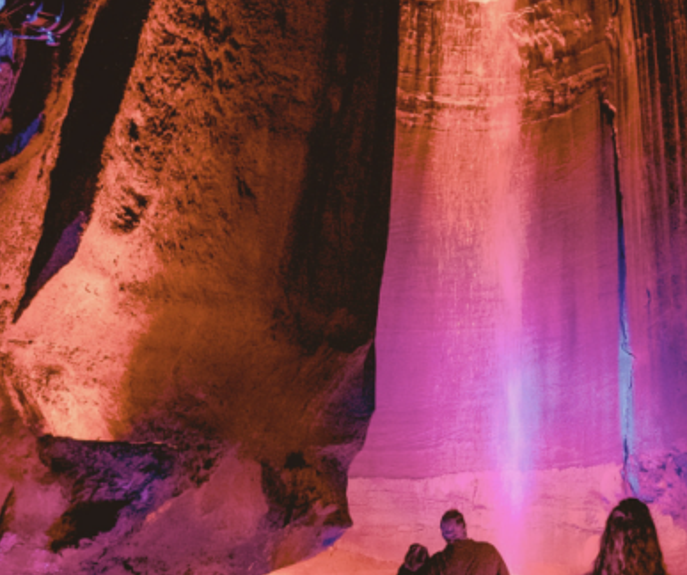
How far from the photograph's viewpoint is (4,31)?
3499 mm

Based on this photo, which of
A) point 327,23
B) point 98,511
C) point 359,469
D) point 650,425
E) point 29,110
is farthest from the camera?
point 359,469

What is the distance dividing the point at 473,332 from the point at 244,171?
7.64 metres

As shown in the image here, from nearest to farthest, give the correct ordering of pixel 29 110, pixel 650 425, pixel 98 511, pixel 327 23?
pixel 29 110 < pixel 98 511 < pixel 327 23 < pixel 650 425

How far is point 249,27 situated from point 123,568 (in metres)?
3.74

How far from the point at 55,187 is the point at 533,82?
32.1ft

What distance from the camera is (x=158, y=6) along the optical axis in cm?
553

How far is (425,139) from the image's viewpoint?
535 inches

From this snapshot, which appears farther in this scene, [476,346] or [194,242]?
[476,346]

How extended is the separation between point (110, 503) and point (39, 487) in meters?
0.49

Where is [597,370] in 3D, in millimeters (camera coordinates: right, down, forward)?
(3642, 1182, 11752)

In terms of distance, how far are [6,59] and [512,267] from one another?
1029cm

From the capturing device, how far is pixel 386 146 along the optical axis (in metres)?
7.55

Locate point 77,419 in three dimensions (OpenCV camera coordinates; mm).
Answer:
(-1582, 804, 5398)

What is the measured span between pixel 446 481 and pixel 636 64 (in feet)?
21.4

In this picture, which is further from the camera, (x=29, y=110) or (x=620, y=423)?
(x=620, y=423)

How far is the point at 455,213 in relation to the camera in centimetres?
1338

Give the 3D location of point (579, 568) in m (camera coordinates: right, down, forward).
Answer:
(3.34, 3.98, 11.57)

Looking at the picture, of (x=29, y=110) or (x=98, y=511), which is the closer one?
(x=29, y=110)

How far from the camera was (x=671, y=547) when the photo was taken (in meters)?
10.5

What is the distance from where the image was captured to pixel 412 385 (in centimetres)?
1289

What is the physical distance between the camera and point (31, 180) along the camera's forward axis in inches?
178

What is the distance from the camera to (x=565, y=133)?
42.0 ft
